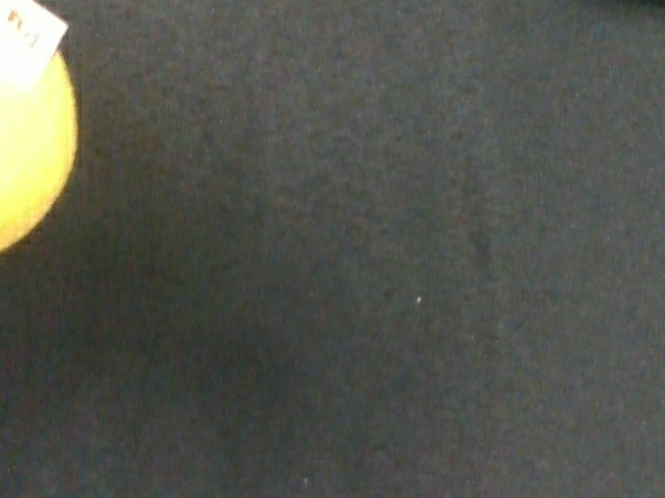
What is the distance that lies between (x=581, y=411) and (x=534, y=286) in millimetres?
32

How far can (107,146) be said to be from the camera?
0.783 ft

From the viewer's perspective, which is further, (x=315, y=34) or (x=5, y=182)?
(x=315, y=34)

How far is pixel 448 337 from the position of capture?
231 mm

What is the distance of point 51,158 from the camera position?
0.21 m

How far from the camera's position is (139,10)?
0.24 meters

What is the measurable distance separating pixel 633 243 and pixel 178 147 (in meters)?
0.11

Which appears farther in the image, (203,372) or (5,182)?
(203,372)

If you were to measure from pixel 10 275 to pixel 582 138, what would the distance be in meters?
0.14

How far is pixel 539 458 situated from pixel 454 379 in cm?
2.8

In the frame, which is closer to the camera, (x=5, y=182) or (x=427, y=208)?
(x=5, y=182)

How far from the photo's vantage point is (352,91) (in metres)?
0.23

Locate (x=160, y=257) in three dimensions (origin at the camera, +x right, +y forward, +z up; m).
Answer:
(-0.041, 0.237, -0.002)

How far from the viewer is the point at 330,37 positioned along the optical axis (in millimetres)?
233

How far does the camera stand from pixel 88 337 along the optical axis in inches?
9.40

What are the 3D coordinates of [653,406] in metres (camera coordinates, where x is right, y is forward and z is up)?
(0.076, 0.226, -0.037)

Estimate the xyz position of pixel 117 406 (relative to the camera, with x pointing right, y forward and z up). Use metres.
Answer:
(-0.051, 0.238, -0.038)

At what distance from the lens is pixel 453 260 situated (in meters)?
0.23

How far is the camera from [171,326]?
0.24 metres

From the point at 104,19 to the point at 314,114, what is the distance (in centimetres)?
5.5

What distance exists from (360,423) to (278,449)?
2.0cm
